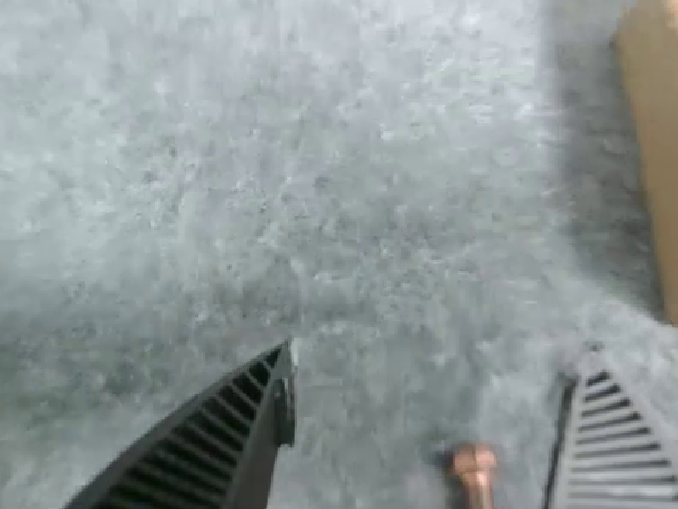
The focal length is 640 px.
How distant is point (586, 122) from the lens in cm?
28.4

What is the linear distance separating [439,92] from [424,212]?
0.06m

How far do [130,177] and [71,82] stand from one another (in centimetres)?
5.9

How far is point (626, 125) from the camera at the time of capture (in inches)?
11.17

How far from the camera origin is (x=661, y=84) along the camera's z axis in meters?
0.26

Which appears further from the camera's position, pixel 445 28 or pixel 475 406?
pixel 445 28

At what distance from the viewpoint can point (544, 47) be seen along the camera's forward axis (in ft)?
0.99

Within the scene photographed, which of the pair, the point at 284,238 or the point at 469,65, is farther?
the point at 469,65

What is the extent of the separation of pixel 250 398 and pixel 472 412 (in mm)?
140

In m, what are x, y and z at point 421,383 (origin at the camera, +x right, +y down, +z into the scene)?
(0.031, 0.048, 0.236)

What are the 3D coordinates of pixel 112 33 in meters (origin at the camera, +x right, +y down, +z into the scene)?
(-0.107, -0.104, 0.300)

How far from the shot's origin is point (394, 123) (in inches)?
11.13

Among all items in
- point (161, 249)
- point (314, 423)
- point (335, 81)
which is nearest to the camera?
point (314, 423)

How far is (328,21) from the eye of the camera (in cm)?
30.5

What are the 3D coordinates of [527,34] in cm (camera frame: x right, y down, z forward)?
(8.9, -10.4, 30.4)

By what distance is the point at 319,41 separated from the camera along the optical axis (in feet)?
0.99

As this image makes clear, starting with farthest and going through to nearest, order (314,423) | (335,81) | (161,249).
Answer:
(335,81)
(161,249)
(314,423)

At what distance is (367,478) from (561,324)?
0.09 meters

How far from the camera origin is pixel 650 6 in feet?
0.88

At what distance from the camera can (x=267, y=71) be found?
29.3 cm

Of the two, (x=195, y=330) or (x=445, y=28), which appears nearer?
(x=195, y=330)

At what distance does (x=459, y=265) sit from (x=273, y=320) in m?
0.08

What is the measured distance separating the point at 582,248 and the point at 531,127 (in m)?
0.06
